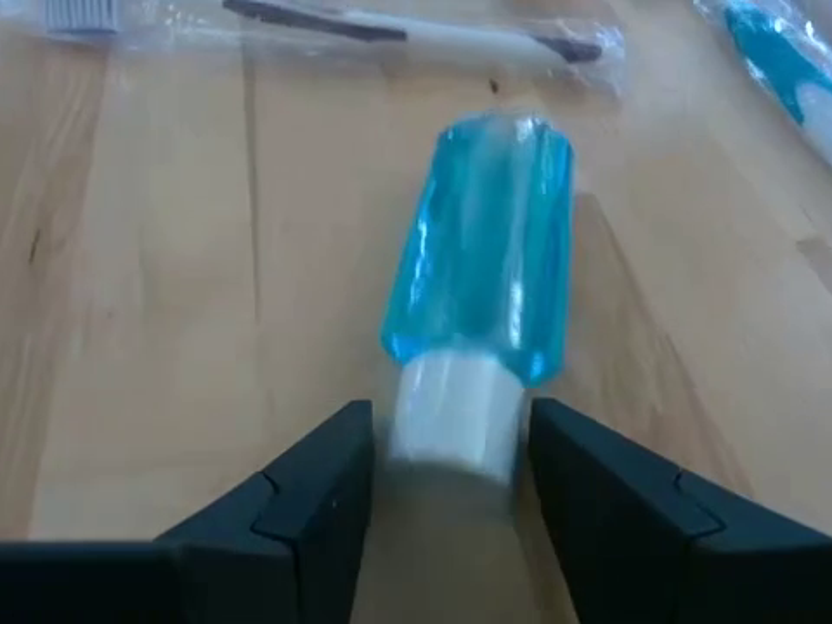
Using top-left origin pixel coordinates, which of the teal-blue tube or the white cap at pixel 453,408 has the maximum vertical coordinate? the white cap
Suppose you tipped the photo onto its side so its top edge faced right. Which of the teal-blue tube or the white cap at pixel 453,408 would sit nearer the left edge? the white cap
